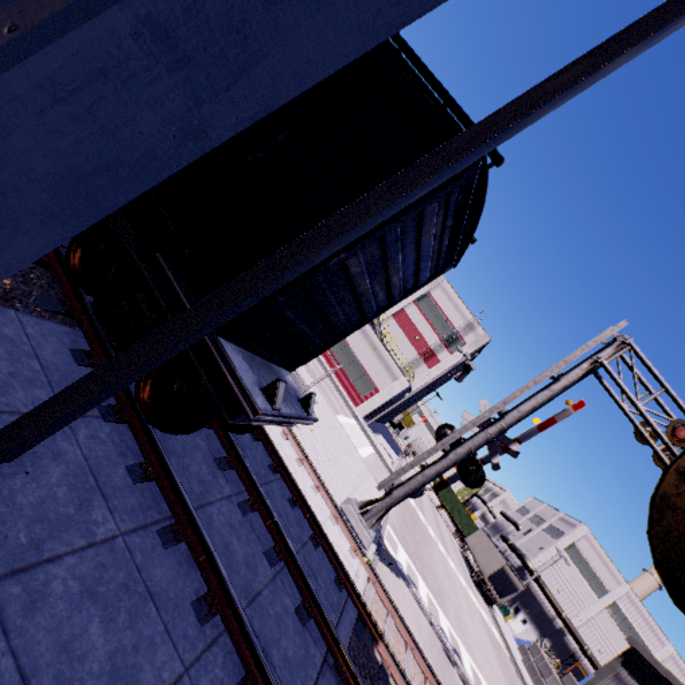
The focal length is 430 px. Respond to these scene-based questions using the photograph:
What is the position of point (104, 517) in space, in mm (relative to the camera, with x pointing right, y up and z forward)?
(-2052, -1529, 3890)

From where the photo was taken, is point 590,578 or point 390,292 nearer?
point 390,292

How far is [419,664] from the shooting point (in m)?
9.48

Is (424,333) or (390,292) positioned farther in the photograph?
(424,333)

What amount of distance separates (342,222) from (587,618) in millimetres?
66046

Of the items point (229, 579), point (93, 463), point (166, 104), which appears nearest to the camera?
point (166, 104)

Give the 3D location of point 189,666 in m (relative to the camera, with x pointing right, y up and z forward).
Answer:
(-1.27, -2.72, 3.67)

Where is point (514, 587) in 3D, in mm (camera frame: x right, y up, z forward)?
(16851, -23784, 40210)

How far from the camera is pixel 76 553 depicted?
11.2 feet

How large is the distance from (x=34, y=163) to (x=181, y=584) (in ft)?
12.3

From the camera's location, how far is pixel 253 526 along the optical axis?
6283 millimetres

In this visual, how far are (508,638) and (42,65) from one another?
45.0 metres

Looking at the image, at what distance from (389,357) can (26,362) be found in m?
33.3

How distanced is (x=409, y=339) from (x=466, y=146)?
138ft

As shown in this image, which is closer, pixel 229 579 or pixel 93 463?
pixel 93 463

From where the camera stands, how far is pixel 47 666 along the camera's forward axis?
2.73 meters

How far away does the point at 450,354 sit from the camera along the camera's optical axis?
144 feet

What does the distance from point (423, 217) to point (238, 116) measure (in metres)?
2.82

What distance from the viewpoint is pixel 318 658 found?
5.60 metres

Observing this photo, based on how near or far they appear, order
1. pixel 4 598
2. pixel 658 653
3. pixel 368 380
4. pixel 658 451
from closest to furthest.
pixel 4 598, pixel 658 451, pixel 368 380, pixel 658 653

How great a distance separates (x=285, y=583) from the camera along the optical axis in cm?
609

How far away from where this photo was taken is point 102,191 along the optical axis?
2567 millimetres

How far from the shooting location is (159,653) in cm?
350
